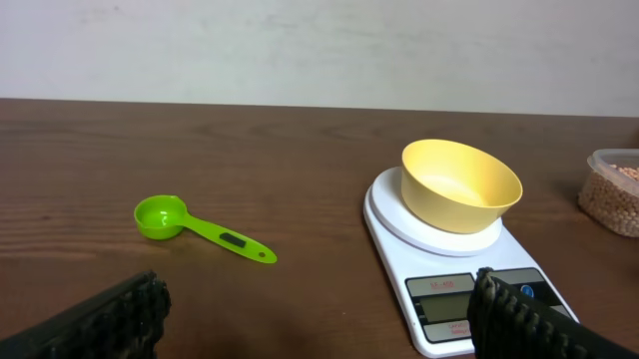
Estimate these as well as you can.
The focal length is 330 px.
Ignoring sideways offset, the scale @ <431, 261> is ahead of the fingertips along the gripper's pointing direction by 16.4 cm.
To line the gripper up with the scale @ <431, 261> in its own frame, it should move 10.2 cm to the right and 12.7 cm down.
